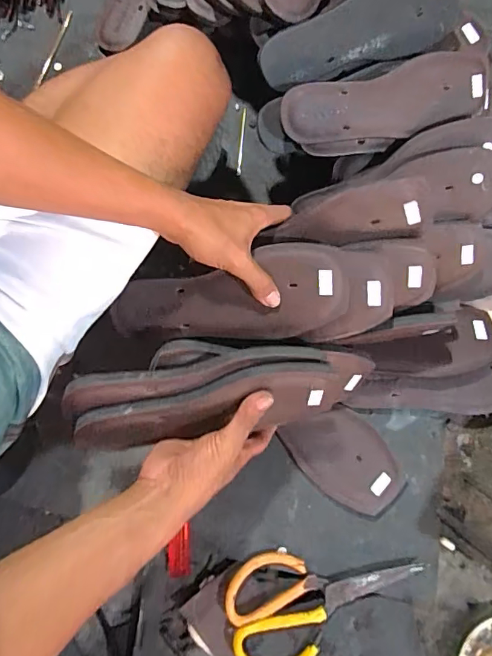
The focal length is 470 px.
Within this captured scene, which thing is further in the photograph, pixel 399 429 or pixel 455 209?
pixel 399 429

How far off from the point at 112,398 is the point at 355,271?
0.836 ft

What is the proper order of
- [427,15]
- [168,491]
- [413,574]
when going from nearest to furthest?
[168,491] → [427,15] → [413,574]

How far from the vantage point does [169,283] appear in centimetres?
48.9

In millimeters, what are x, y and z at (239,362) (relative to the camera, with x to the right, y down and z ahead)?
(-7, 27, 451)

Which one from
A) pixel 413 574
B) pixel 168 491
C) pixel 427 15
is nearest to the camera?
pixel 168 491

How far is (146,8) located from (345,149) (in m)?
0.350

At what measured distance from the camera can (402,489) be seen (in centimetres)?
59.7

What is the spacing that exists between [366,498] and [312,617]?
13.5 centimetres

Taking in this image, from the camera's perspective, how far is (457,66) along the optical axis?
492 millimetres

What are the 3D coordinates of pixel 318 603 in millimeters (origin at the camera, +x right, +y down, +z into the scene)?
(79, 291, 579)

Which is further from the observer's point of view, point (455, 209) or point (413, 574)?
point (413, 574)

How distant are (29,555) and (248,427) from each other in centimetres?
19.4

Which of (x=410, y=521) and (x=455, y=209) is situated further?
(x=410, y=521)

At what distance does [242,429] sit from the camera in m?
0.449

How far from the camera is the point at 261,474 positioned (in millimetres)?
591

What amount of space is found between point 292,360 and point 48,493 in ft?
1.136

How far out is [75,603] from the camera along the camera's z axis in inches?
14.98

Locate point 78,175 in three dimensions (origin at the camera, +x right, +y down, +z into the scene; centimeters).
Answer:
(-12.8, -11.8, 34.3)

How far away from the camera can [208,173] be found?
1.930 feet

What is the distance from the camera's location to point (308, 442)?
58.1cm

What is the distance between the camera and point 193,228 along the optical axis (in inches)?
16.04

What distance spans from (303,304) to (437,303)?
0.557 feet
